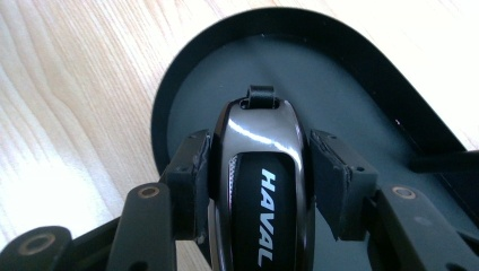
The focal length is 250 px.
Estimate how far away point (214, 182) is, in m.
0.090
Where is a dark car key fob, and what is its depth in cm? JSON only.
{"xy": [261, 207], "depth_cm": 8.5}
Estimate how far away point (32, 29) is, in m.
0.187
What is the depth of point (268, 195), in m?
0.085
